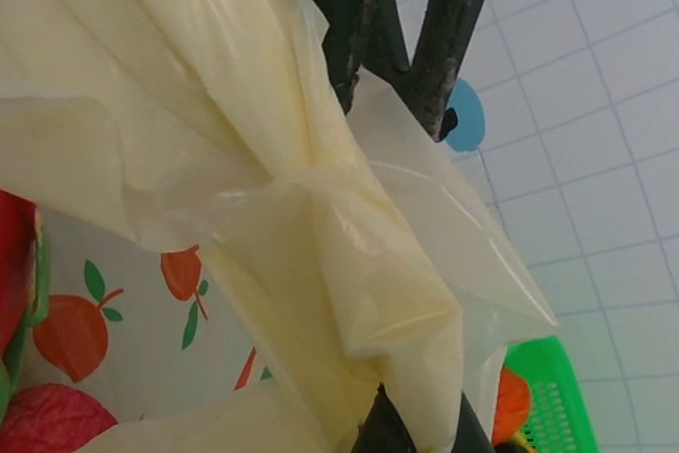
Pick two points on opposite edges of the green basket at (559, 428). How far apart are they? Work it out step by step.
Real size ≈ 5.6 cm
Edge pixels: (533, 446), (591, 428)
Apparent size = sqrt((591 - 533)^2 + (446 - 428)^2) = 61 px
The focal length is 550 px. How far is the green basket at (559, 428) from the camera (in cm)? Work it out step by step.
Distance from the camera = focal length * real size / apparent size = 550 * 5.6 / 61 = 50.5 cm
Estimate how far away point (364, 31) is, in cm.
9.2
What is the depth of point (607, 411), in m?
0.590
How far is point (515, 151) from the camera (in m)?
0.614
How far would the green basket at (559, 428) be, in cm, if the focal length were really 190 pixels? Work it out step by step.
Distance from the camera = focal length * real size / apparent size = 190 * 5.6 / 61 = 17.4 cm
